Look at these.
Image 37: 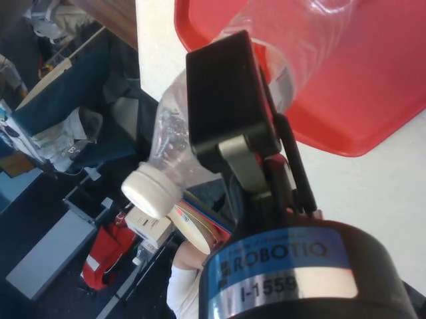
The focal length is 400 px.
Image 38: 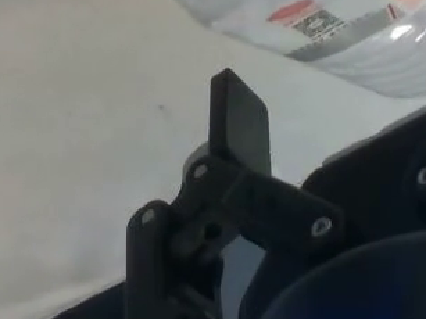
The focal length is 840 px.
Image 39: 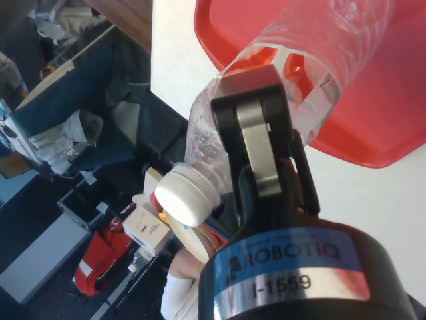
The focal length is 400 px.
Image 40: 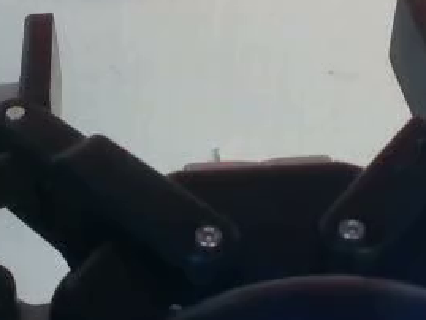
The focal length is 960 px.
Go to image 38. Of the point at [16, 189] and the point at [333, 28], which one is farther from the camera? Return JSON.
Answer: {"result": "point at [16, 189]"}
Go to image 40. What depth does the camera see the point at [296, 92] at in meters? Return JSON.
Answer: {"result_m": 0.70}
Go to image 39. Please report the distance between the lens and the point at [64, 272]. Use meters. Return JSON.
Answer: {"result_m": 4.25}
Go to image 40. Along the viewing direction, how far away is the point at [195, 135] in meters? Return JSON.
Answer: {"result_m": 0.71}
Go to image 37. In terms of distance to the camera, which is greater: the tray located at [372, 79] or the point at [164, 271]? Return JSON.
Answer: {"result": "point at [164, 271]"}
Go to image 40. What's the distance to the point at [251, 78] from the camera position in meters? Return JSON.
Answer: {"result_m": 0.69}
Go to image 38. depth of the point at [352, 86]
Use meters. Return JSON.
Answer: {"result_m": 0.51}
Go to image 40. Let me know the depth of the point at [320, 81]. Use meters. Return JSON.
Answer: {"result_m": 0.69}
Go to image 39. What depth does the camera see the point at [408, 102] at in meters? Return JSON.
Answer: {"result_m": 0.36}
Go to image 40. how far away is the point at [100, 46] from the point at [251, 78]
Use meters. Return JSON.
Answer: {"result_m": 0.11}
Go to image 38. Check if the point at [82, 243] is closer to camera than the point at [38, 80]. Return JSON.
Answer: {"result": false}
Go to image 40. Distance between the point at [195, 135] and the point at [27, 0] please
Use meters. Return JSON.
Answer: {"result_m": 0.16}
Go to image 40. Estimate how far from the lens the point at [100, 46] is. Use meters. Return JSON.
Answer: {"result_m": 0.66}
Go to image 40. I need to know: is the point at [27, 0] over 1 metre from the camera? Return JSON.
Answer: {"result": false}
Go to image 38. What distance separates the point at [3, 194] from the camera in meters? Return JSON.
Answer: {"result_m": 0.46}
